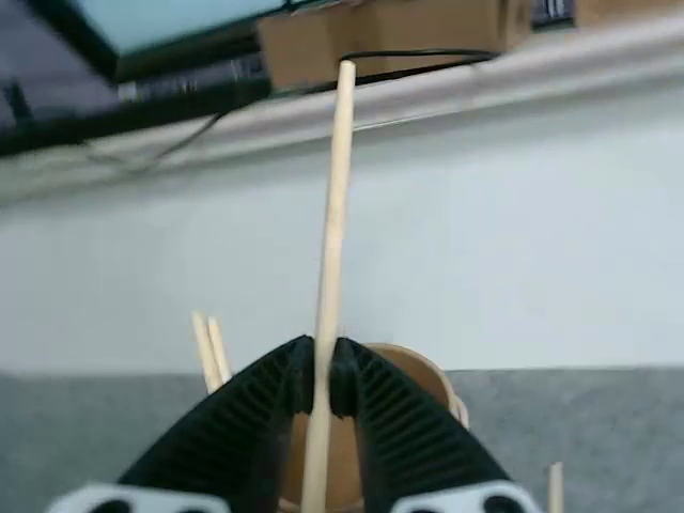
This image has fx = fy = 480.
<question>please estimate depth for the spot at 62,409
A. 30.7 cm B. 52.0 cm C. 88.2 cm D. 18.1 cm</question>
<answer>B</answer>
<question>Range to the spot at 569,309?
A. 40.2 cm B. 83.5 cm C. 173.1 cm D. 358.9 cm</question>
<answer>A</answer>
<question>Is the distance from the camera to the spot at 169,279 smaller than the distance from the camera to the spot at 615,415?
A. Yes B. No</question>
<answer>B</answer>
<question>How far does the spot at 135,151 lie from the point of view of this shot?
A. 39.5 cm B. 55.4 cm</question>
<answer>A</answer>
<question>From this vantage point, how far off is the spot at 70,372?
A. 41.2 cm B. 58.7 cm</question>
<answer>B</answer>
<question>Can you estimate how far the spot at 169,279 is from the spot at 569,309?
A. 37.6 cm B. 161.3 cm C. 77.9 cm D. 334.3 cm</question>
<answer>A</answer>
